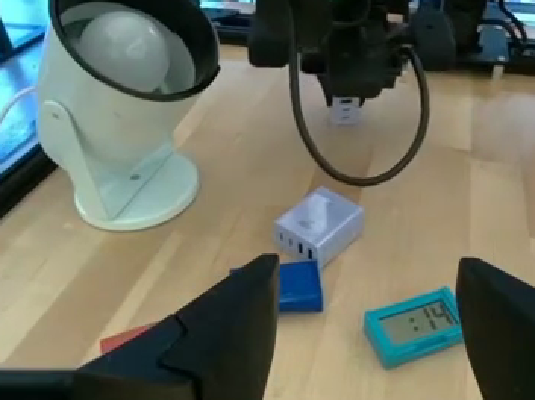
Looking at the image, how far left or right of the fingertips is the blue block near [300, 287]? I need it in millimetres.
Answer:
25 to the left
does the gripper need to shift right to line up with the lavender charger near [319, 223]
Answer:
No
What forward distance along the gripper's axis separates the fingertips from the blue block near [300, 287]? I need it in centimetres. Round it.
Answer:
19
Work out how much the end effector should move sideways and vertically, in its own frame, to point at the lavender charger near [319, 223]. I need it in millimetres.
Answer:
13 to the left, then 92 down
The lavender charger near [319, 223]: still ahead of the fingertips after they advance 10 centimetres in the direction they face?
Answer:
Yes
